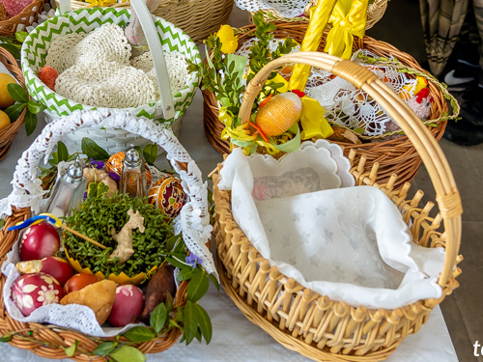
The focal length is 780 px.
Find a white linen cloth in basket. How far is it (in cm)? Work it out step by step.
Pixel: (331, 231)
Edge pixels: (225, 163), (438, 296)
Apparent span = sqrt((438 - 225)^2 + (296 - 163)^2) = 251 px
Physical span ≈ 29.2 cm
Depth = focal length * physical span / apparent span = 780 * 29.2 / 251 = 90.7 cm
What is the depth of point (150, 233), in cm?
89.0
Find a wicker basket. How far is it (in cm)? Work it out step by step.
Pixel: (373, 151)
Edge pixels: (203, 91), (444, 125)
Apparent span = sqrt((444 - 203)^2 + (125 - 91)^2) = 243 px
Physical span ≈ 33.9 cm
Depth = focal length * physical span / apparent span = 780 * 33.9 / 243 = 108.8 cm
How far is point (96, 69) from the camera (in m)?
1.068
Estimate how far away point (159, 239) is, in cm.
89.6
